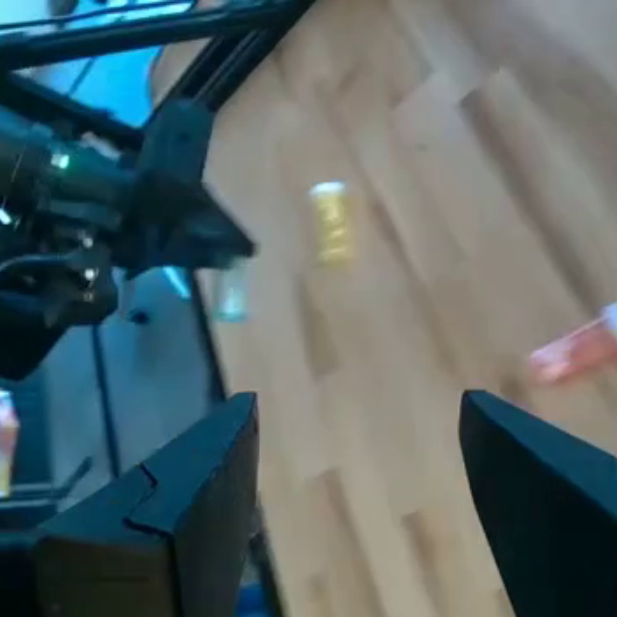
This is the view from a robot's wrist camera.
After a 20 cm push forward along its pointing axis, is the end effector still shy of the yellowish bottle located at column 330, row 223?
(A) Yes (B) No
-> (A)
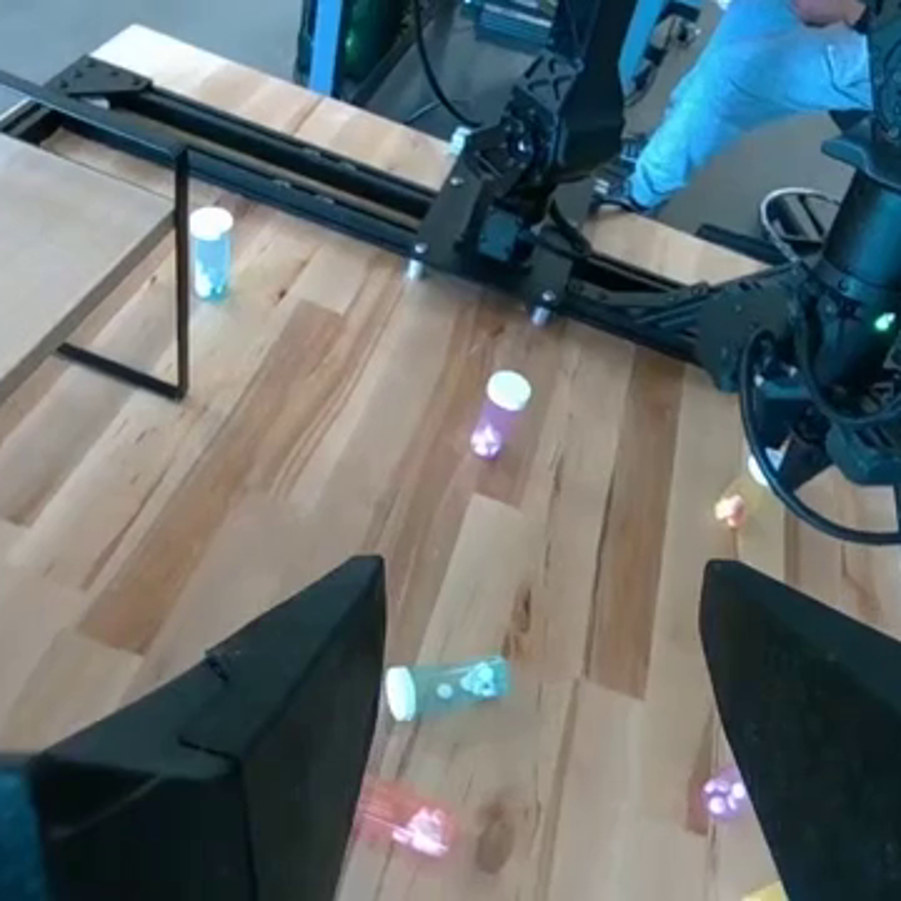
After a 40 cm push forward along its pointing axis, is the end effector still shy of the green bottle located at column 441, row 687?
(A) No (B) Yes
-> (A)
